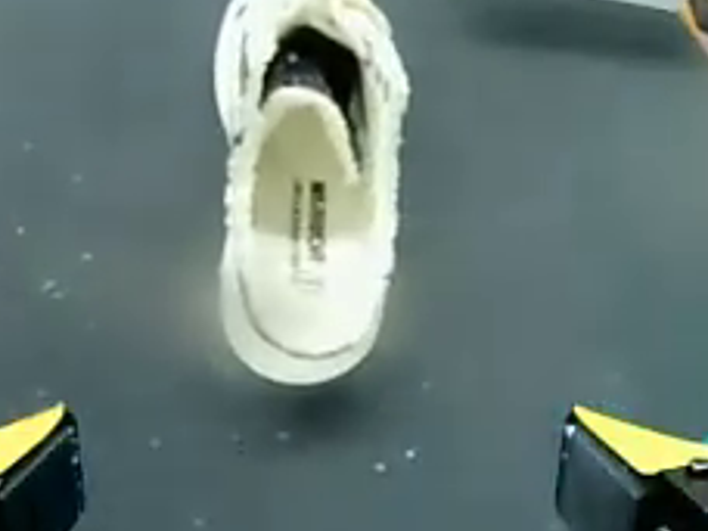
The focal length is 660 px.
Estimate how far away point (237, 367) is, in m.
0.304
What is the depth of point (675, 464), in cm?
7.7
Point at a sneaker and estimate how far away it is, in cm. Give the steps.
Pixel: (312, 91)
Edges: (228, 172), (399, 172)
Size in pixels = 399 - 228 = 171 px
True size ~ 7.9 cm
Distance = focal length * true size / size in pixels = 660 * 7.9 / 171 = 30.5 cm
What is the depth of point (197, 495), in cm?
26.6
